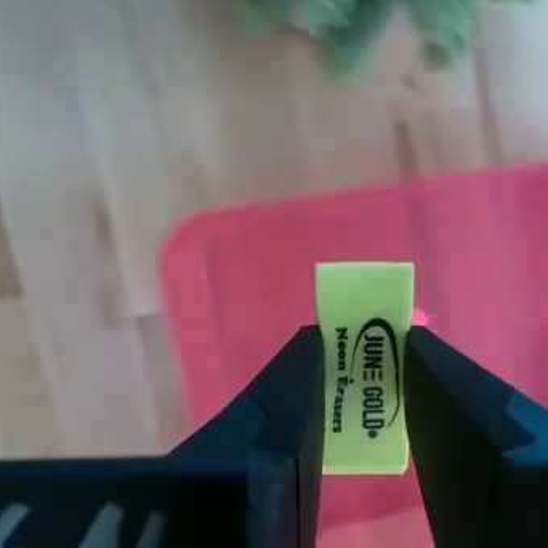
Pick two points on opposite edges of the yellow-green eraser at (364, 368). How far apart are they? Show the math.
True size ≈ 4.4 cm
Edges: (364, 263), (364, 473)
Size in the image = 473 - 263 = 210 px
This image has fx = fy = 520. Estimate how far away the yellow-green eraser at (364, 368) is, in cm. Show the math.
Distance from the camera = focal length * true size / size in the image = 520 * 4.4 / 210 = 10.9 cm
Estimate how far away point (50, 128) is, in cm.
22.4
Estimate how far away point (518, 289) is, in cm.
27.1
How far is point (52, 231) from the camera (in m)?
0.23
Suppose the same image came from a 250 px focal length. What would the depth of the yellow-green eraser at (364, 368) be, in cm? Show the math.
Distance from the camera = focal length * true size / size in the image = 250 * 4.4 / 210 = 5.2 cm
